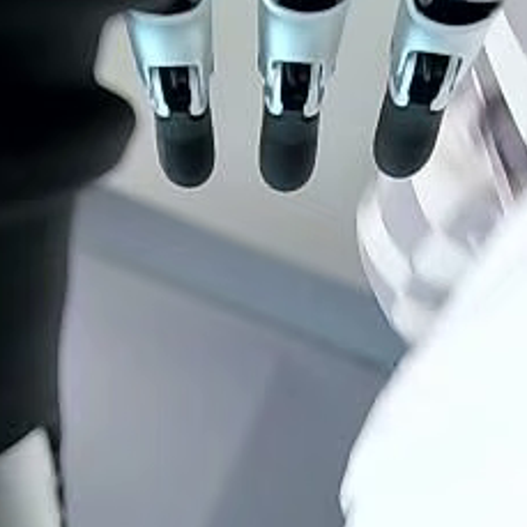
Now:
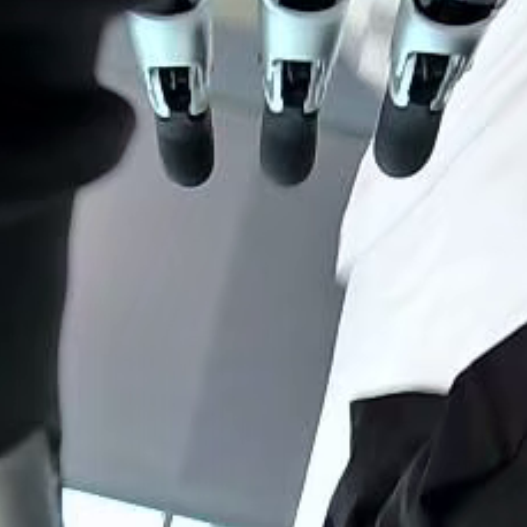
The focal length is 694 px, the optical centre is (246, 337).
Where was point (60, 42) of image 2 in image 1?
on the gripper
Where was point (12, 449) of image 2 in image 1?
on the gripper
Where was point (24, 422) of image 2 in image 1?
on the gripper
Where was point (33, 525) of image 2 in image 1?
on the gripper
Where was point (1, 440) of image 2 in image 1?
on the gripper
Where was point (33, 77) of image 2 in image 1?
on the gripper
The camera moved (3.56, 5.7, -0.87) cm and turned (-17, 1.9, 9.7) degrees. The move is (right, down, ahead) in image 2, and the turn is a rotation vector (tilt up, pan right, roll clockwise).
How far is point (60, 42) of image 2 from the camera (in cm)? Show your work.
In image 1: it moves with the camera, so can't triangulate
Estimated depth ≈ 5.3 cm
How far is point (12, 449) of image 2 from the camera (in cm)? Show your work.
In image 1: it moves with the camera, so can't triangulate
Estimated depth ≈ 6.5 cm
